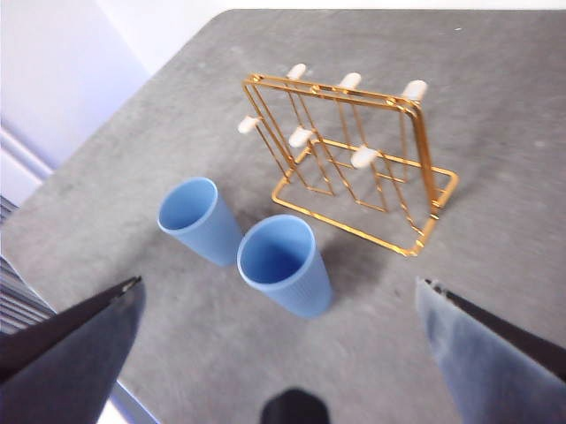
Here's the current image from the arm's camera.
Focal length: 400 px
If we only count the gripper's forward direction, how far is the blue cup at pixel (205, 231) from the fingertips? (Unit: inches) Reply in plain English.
To be level with the blue cup at pixel (205, 231), the gripper must still advance 12.5 in.
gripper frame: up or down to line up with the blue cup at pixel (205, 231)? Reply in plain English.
For pointing at the blue cup at pixel (205, 231), the required vertical shift in gripper coordinates is down.
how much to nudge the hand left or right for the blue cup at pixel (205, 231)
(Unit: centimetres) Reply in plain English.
Taken left-right from the claw, the blue cup at pixel (205, 231) is located 9.9 cm left.
